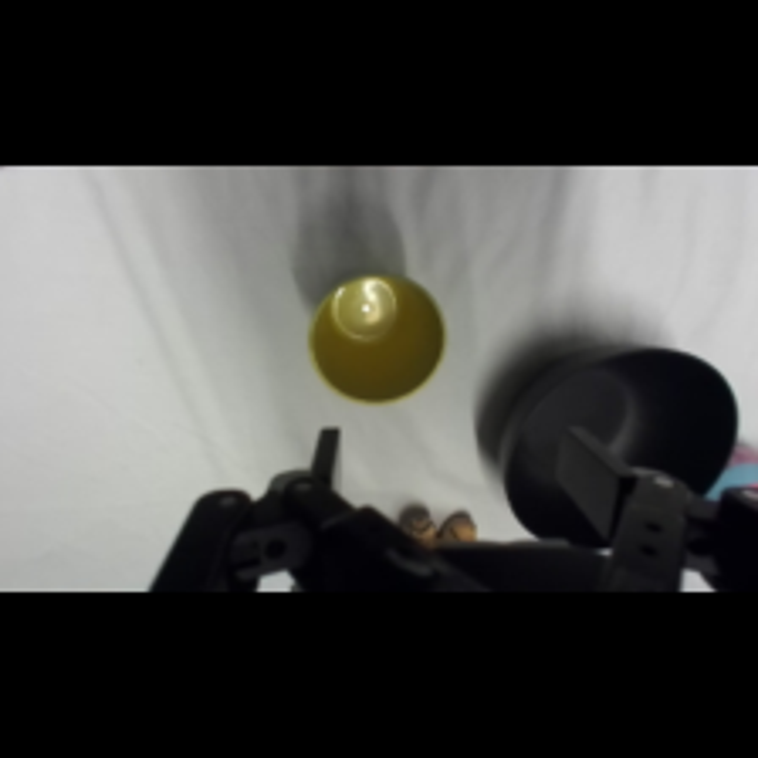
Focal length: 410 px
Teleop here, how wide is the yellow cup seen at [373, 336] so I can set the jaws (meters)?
0.089m
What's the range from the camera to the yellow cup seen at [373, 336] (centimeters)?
30.9cm
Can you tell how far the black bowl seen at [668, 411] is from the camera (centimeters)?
33.5cm
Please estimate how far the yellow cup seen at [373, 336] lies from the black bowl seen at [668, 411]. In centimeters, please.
24.9cm
